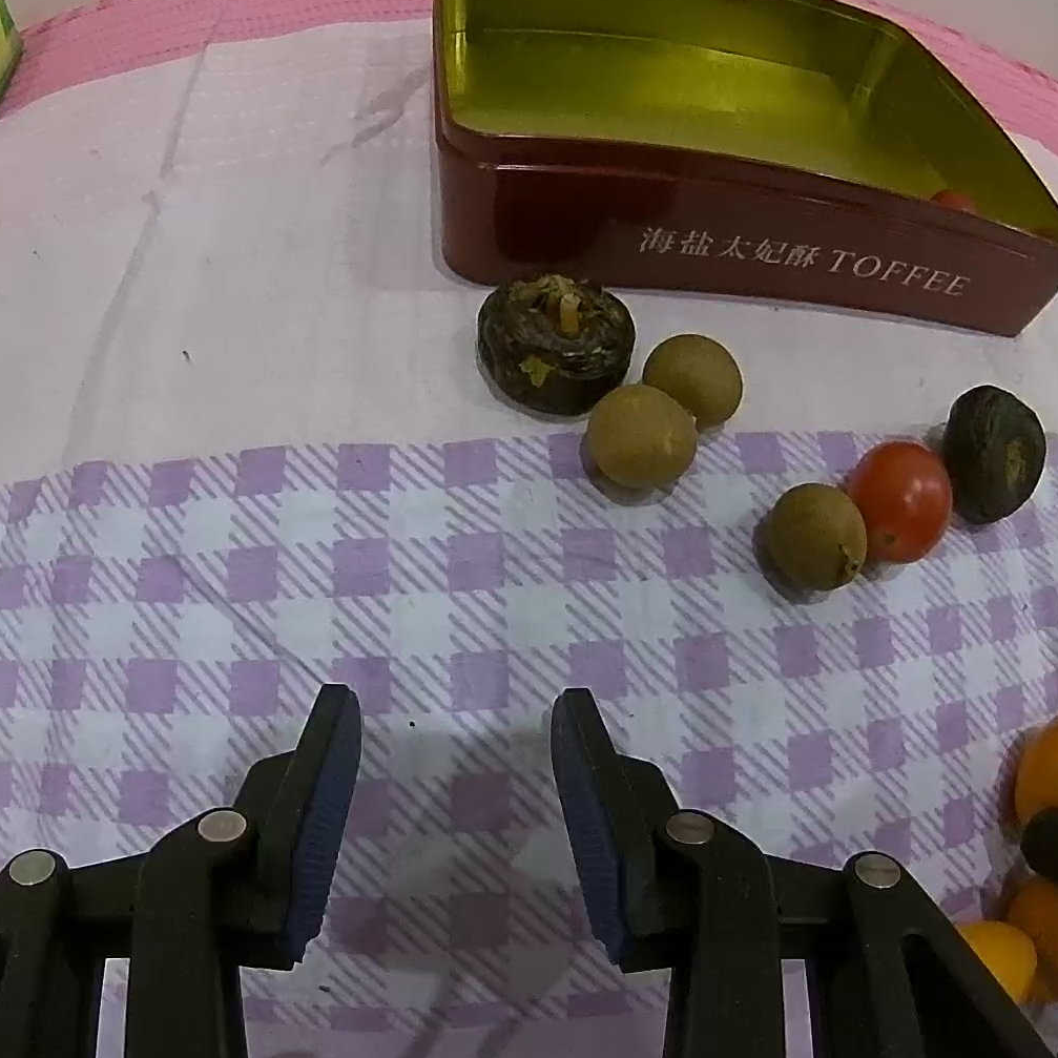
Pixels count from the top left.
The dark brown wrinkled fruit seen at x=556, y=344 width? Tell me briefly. I'd put it at 3.8 centimetres.
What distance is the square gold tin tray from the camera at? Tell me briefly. I'd say 20.5 centimetres.
